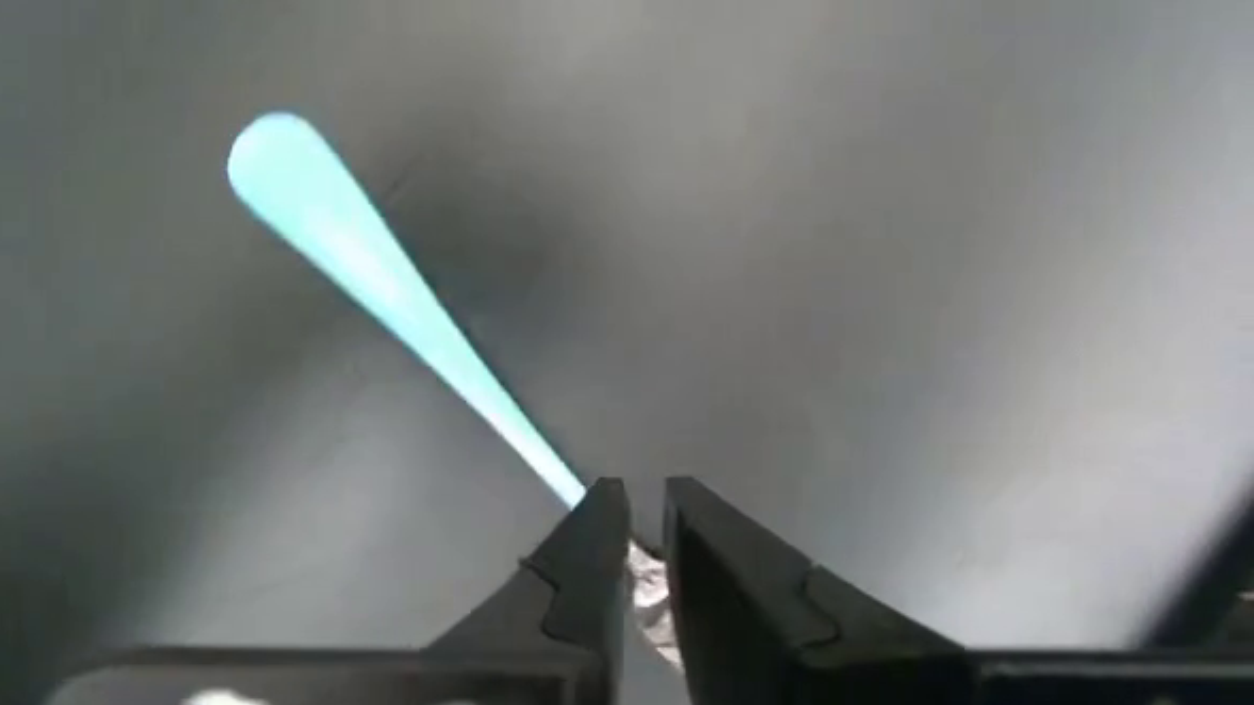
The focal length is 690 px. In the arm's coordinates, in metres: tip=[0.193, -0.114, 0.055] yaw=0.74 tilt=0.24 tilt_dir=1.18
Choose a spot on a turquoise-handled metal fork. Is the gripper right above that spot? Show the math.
Turquoise-handled metal fork: pixel (390, 286)
Where the gripper would land: (568, 397)
Offset right in the picture: about -0.040 m
Offset up in the picture: about 0.029 m
Picture right, in the arm's axes = (cos(yaw), sin(yaw)) = (cos(0.74), sin(0.74)) = (0.738, 0.674)
Picture up, in the arm's axes = (-sin(yaw), cos(yaw)) = (-0.674, 0.738)
Move = offset right * picture right + offset up * picture up = -0.040 * (0.738, 0.674) + 0.029 * (-0.674, 0.738) = (-0.049, -0.006) m
Goal = tip + move = (0.193, -0.114) + (-0.049, -0.006) = (0.144, -0.120) m
Distance to move = sqrt((-0.049)^2 + (-0.006)^2) = 0.049 m
Lined up (within 0.02 m)? 0.049 >= 0.02, so no
